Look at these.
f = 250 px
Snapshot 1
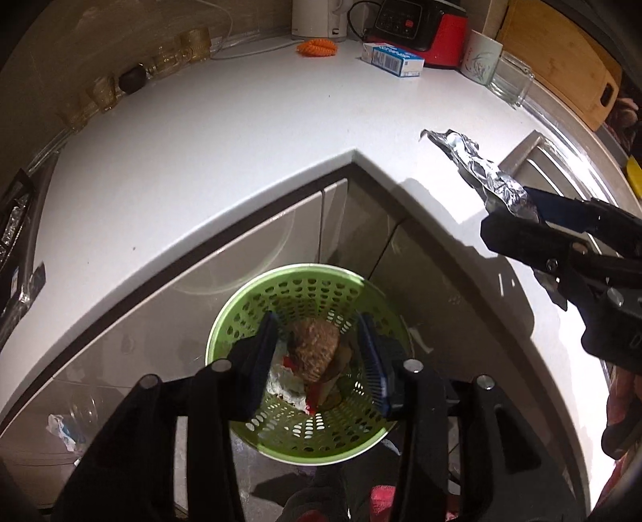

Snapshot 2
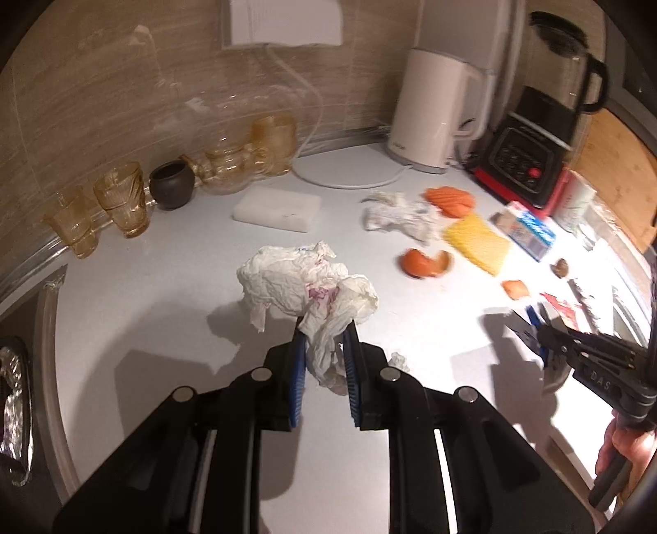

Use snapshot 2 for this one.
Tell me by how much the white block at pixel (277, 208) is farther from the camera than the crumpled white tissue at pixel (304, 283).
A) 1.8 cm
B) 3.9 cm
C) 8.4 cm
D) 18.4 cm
D)
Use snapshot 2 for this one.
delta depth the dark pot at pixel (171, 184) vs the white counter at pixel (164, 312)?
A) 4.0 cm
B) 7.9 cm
B)
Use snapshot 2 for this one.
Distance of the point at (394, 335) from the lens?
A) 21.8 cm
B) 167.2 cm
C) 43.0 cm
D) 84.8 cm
A)
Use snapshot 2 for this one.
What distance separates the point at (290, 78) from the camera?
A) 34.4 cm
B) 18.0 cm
A)
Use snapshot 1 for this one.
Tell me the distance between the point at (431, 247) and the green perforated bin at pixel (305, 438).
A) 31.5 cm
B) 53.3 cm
A)
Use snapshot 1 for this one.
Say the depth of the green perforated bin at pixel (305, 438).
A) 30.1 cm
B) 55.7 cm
A)
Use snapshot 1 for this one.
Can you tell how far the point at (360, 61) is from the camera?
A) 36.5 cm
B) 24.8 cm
A)
